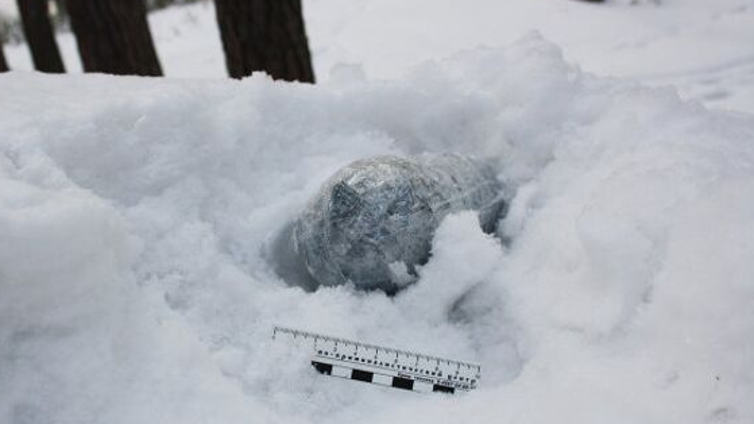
### What does the forensic scale ruler measure lengthwise?
~102 millimeters

### Any idea how wide the plastic-wrapped bundle is?
~70 millimeters

### The plastic-wrapped bundle at column 389, row 216 from the forensic scale ruler at column 383, row 365, distance?
~81 millimeters

### What's the camera's distance to the forensic scale ruler?
~380 millimeters

